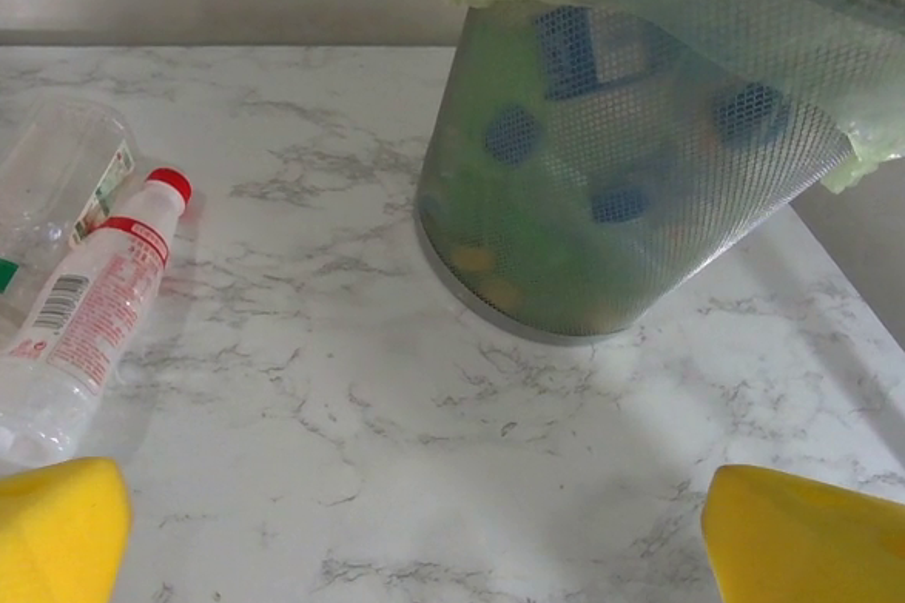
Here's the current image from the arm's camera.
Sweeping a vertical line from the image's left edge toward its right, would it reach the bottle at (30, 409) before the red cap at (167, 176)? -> yes
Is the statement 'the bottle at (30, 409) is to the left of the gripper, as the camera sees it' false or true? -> true
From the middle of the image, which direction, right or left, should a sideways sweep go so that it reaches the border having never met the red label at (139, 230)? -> right
